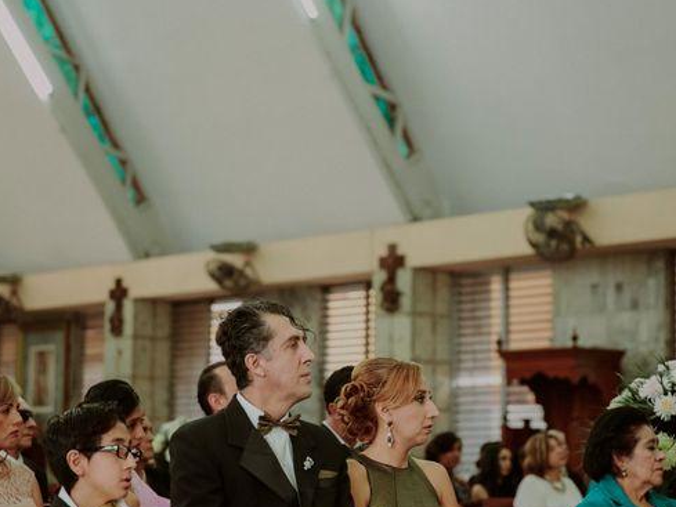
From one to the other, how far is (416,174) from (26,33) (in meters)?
4.02

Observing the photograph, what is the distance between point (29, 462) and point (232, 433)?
88.6 inches

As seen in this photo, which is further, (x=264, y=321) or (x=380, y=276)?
(x=380, y=276)

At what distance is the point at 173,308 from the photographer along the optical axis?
1514 cm

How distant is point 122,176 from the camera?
576 inches

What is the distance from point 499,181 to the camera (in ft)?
38.8

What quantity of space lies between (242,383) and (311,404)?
386 inches

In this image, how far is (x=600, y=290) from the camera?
37.1 feet

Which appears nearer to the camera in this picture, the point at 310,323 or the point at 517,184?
the point at 517,184

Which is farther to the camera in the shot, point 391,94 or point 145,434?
point 391,94

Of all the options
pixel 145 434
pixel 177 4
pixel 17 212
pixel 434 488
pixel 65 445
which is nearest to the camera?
pixel 65 445

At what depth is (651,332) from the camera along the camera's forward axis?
1097 centimetres

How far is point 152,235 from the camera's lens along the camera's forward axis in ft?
48.3

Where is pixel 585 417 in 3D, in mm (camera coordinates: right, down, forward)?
(1808, 1202, 11106)

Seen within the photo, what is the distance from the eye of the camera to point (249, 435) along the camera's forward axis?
3.72 meters

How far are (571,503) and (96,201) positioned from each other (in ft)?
23.5

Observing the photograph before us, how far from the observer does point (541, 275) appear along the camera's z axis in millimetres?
11953

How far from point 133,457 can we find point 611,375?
753 centimetres

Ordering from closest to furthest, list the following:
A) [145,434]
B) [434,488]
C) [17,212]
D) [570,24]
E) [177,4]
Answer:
[434,488], [145,434], [570,24], [177,4], [17,212]

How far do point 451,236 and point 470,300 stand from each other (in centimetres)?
81

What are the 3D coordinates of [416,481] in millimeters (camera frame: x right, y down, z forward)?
(229, 662, 4409)

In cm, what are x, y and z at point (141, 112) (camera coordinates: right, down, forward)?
(-180, -130, 1395)

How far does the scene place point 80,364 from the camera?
1611cm
